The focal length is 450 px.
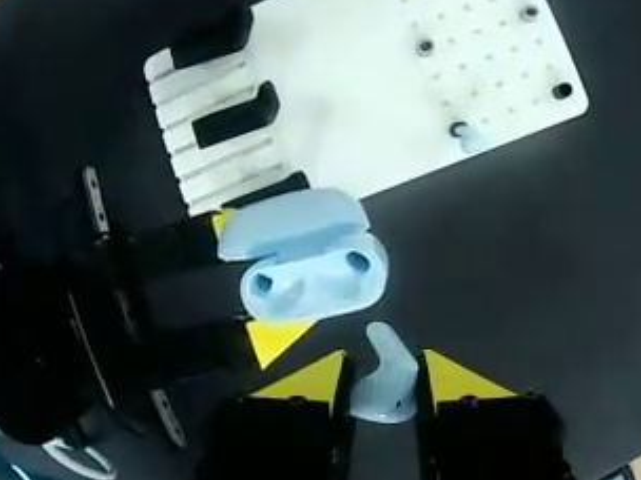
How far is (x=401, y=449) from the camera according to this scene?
33.4 cm

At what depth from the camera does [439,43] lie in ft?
0.894

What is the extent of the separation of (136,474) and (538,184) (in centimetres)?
45.6

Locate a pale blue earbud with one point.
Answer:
(382,375)

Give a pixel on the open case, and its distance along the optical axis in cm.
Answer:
[306, 270], 14.7 cm

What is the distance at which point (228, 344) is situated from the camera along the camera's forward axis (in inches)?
6.74

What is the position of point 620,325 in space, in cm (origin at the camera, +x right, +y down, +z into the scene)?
(23.0, 7.4, 28.8)

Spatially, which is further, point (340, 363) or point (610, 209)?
point (610, 209)

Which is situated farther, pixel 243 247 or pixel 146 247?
pixel 146 247

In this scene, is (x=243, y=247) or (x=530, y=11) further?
(x=530, y=11)

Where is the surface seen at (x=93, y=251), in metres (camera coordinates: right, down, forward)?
(-0.098, 0.007, 0.175)

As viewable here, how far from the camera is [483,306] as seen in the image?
0.303 m

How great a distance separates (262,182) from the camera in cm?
30.8

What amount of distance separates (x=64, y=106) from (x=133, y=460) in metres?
0.333

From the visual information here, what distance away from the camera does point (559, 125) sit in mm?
271

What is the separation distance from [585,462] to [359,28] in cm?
40.8

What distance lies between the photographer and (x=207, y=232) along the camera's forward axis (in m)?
0.169

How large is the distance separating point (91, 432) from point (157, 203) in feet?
0.840

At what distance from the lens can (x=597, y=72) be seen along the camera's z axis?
259 millimetres
